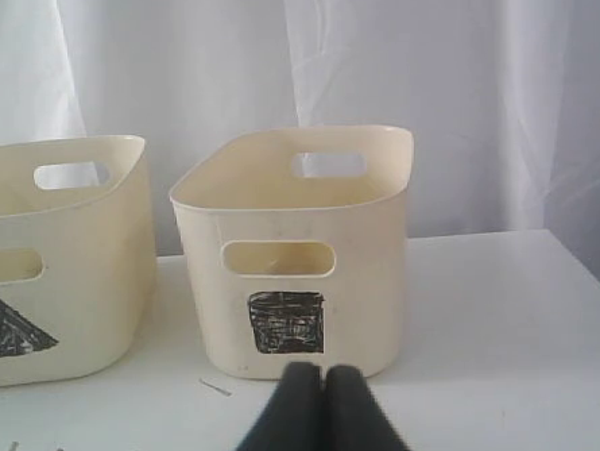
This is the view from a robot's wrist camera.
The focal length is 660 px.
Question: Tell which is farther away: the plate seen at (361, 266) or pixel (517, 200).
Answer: not visible

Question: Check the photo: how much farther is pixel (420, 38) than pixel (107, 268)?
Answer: 17.9 cm

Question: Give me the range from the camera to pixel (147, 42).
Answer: 72.5 cm

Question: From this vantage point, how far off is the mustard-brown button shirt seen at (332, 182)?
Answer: not in the image

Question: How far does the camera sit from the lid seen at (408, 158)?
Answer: not found

